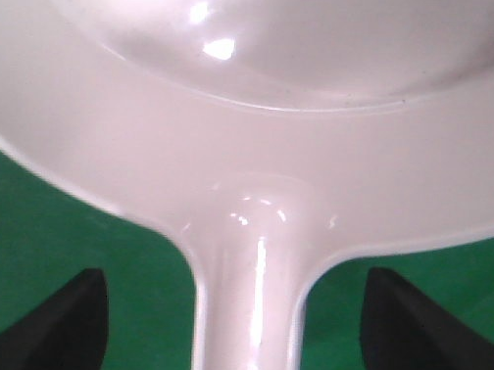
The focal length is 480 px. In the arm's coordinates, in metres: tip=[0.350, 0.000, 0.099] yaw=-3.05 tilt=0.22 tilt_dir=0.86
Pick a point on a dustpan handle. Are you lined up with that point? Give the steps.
Dustpan handle: at (248, 339)
Spot straight below the gripper: (242, 284)
Gap right in the image ≈ 0.003 m
Gap up in the image ≈ -0.015 m
Image right, in the arm's axes = (cos(yaw), sin(yaw)) = (cos(-3.05), sin(-3.05)) = (-0.996, -0.091)
Image up, in the arm's axes = (-sin(yaw), cos(yaw)) = (0.091, -0.996)
Move = gap right · image right + gap up · image up = 0.003 · (-0.996, -0.091) + (-0.015) · (0.091, -0.996) = (-0.004, 0.015) m
Goal = tip + move = (0.350, 0.000) + (-0.004, 0.015) = (0.346, 0.015) m
Length of the move = √((-0.004)² + 0.015²) = 0.016 m
Lined up (within 0.02 m)? 0.016 < 0.02, so yes
